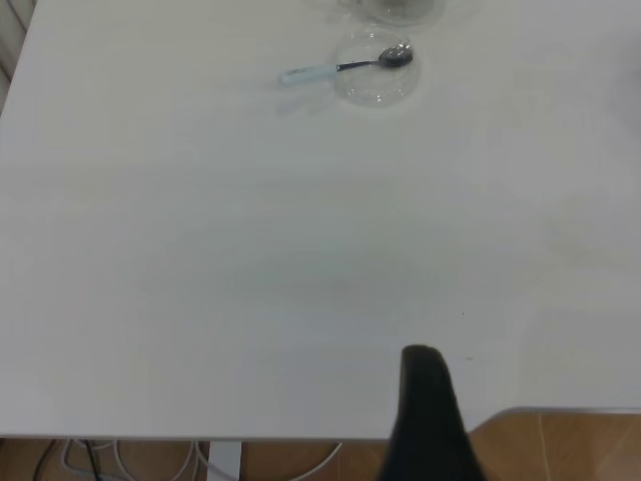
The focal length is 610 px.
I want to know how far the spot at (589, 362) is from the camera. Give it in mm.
464 millimeters.
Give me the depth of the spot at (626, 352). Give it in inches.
18.4 inches.
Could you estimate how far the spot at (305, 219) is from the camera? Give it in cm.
51.9 centimeters.
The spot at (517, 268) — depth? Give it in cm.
49.8 centimeters.
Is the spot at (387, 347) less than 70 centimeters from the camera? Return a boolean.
True
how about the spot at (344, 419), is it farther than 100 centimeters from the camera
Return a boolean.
False
